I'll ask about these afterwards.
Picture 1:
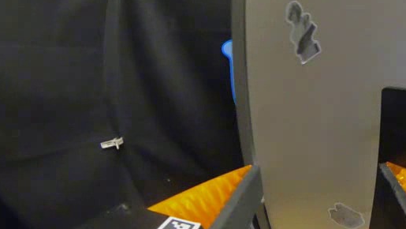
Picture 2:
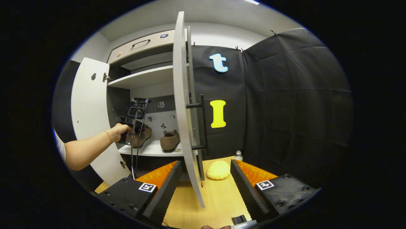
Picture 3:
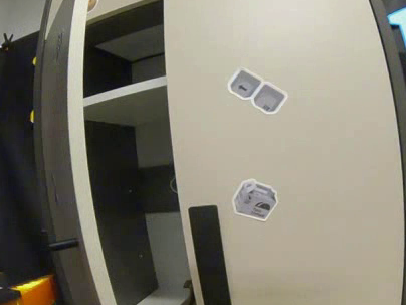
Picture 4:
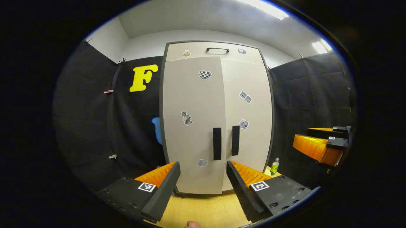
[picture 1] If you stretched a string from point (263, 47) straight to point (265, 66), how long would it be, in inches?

1.0 inches

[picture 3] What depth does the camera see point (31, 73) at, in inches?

40.5 inches

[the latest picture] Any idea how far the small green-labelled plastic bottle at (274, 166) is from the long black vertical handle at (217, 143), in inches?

25.0 inches

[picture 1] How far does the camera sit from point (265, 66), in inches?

11.0 inches

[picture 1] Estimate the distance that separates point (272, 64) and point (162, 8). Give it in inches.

29.2 inches

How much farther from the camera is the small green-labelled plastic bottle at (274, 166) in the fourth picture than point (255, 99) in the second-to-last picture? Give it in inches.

7.7 inches

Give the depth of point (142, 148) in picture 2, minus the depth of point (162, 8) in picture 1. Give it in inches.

-14.5 inches

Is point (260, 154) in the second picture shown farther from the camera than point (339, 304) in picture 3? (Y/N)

Y

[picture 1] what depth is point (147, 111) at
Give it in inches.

39.9 inches

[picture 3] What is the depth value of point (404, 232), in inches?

11.9 inches

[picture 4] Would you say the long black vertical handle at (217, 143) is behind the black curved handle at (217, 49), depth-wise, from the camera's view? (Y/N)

N

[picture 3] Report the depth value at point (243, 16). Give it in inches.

14.1 inches

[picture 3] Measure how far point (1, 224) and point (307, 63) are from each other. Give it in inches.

44.2 inches

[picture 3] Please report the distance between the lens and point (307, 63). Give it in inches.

13.3 inches

